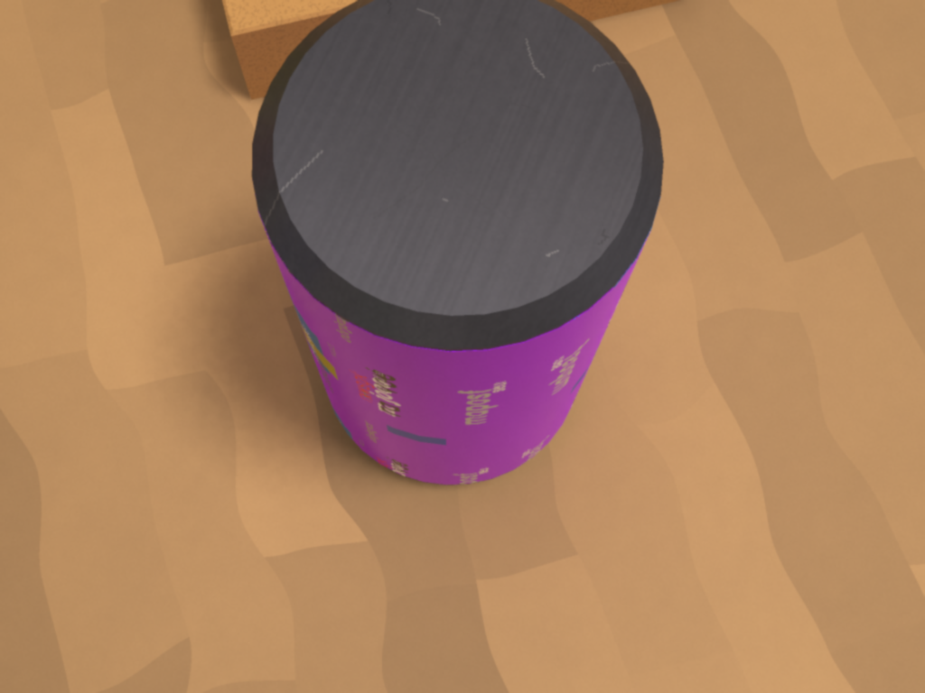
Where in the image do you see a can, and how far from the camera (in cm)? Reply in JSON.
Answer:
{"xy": [455, 219], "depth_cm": 17.0}

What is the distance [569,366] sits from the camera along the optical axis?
20.3 centimetres

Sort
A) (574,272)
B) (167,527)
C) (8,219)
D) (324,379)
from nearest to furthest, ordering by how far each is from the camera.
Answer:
(574,272), (324,379), (167,527), (8,219)

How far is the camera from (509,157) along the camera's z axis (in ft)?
0.568

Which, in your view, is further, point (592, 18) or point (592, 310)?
point (592, 18)

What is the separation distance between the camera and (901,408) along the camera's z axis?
289mm

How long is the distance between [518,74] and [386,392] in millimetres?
61

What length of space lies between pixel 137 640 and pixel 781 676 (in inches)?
6.14

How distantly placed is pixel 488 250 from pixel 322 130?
0.107 feet

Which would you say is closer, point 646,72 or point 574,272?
point 574,272

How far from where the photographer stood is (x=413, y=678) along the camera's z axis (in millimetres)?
266

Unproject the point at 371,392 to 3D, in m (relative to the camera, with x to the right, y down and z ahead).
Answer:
(-0.017, 0.009, 0.207)

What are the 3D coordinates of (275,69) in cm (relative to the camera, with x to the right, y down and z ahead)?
(-5.1, -7.5, 30.1)

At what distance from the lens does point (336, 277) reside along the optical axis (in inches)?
6.57

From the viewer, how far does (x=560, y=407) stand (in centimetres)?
24.0

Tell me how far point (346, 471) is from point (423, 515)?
23 millimetres

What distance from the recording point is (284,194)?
0.170m

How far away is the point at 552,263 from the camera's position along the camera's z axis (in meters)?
0.168
